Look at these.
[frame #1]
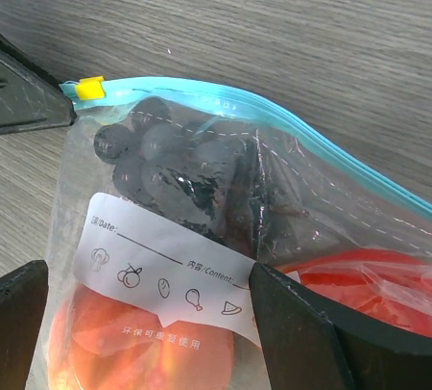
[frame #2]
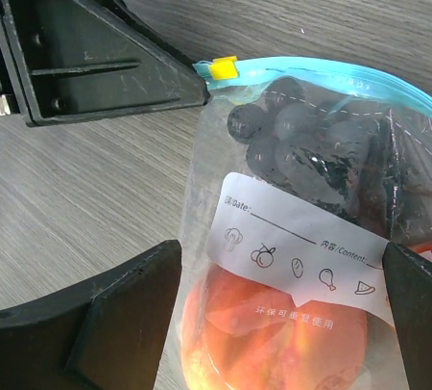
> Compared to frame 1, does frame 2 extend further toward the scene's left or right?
left
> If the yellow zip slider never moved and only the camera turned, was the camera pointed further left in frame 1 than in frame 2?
no
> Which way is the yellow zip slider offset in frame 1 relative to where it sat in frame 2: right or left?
left
